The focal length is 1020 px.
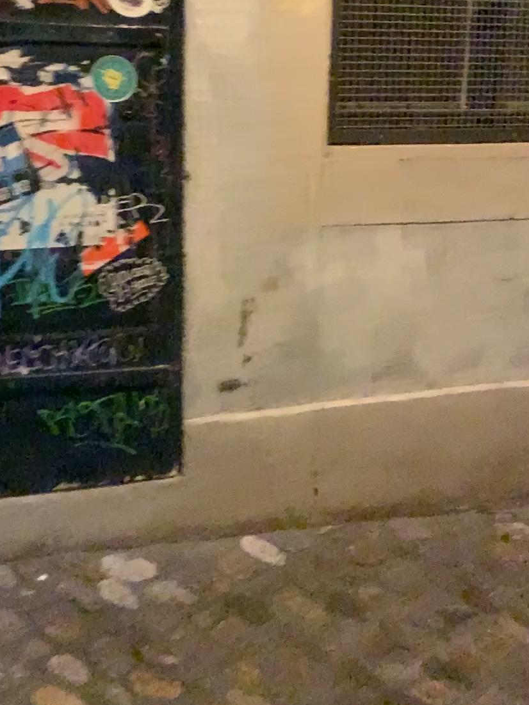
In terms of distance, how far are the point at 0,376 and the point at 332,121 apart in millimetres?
962

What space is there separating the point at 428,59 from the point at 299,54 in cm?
43

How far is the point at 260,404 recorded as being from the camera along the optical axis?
243cm

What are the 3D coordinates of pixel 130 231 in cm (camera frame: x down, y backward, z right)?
(-26, -221, -29)

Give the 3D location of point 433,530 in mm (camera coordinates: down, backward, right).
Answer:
(434, -2541, 415)

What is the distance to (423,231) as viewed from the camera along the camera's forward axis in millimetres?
2461

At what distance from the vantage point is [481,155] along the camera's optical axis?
2462mm

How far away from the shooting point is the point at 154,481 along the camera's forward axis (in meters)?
2.39

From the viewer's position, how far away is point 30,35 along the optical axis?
2.02 m

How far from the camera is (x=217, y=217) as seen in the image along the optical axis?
227 cm

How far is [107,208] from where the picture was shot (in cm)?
217

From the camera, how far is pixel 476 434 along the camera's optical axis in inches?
104

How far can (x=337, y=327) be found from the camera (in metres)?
2.44

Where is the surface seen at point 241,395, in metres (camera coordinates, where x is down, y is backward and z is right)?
(0.10, -2.41, -0.05)

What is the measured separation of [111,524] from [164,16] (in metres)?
1.15
